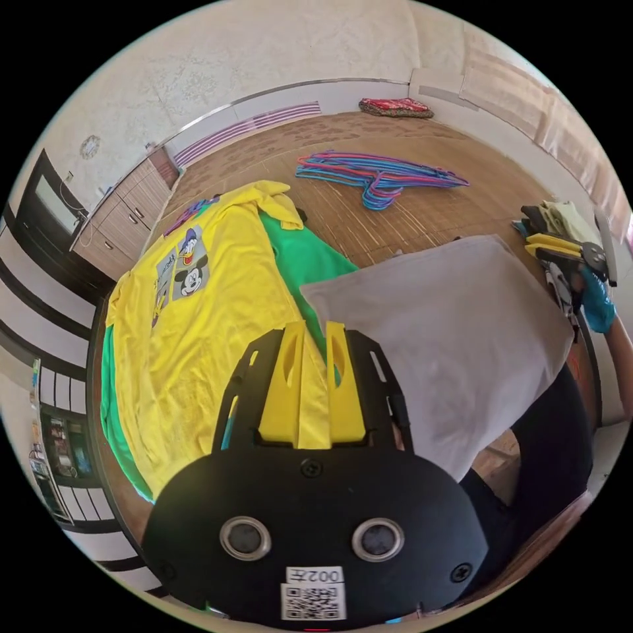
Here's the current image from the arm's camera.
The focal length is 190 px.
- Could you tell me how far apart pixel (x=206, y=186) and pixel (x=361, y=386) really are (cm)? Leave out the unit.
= 110.2
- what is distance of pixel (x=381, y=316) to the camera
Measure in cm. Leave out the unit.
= 24.3
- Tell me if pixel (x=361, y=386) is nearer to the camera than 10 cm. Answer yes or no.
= yes
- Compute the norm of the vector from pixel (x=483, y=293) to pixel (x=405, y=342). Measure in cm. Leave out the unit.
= 19.7
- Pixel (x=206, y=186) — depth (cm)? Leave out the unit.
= 68.2
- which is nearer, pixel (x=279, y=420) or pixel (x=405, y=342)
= pixel (x=279, y=420)
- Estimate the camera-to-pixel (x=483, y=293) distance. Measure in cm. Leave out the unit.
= 25.4
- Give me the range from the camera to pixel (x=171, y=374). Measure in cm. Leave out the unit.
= 24.6
